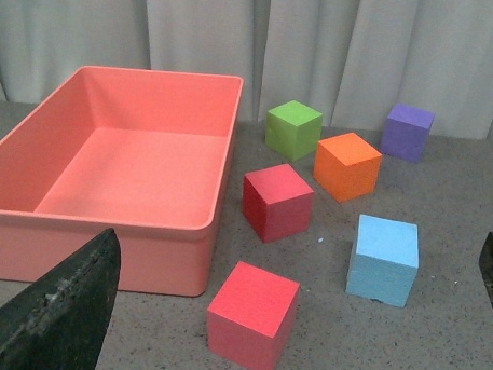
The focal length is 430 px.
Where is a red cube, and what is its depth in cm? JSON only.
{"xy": [251, 312], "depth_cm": 34.3}
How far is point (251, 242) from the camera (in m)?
0.491
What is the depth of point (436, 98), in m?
0.696
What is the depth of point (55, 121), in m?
0.553
